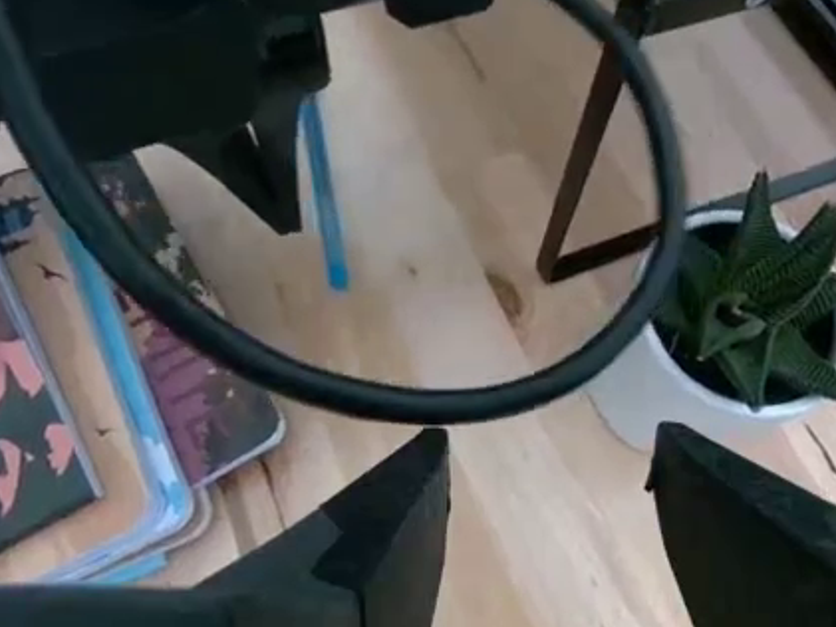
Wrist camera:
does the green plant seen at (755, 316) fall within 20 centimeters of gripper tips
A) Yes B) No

A

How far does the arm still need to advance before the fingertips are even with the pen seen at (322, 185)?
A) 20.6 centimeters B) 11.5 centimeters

A

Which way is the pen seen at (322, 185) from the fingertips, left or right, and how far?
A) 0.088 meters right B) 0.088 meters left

B

